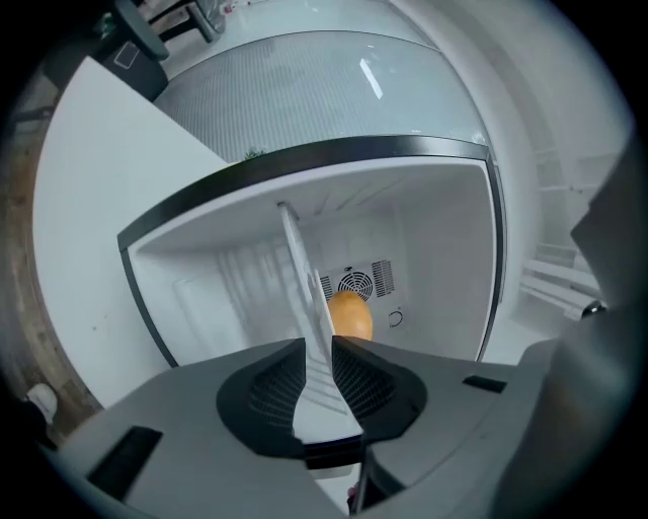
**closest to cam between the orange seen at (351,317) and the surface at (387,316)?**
The orange seen at (351,317)

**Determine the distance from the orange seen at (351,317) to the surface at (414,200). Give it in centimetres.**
Around 23.4 cm

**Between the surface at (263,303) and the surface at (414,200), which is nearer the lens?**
The surface at (414,200)

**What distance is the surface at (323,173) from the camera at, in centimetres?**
Around 9.9 cm

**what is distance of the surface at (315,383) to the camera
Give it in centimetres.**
Around 28.2 cm

